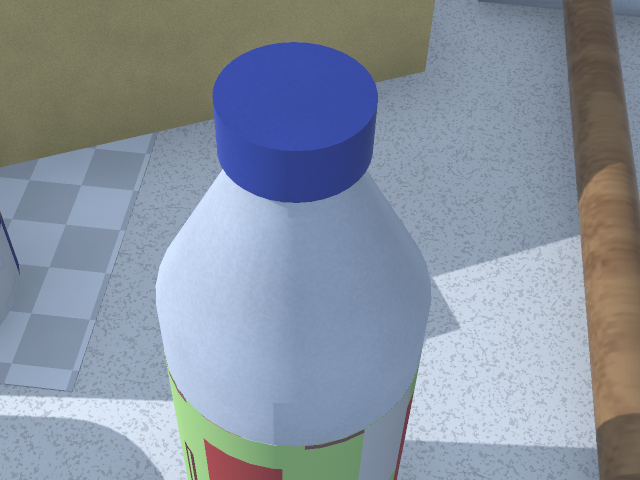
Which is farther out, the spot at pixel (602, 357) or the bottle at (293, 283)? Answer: The spot at pixel (602, 357) is the farther one.
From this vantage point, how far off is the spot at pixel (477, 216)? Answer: About 398 mm from the camera.
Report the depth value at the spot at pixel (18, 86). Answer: I'd estimate 381 mm.
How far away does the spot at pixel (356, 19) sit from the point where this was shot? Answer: 419 mm, roughly.
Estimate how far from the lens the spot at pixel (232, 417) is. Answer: The spot at pixel (232, 417) sits about 199 mm away.
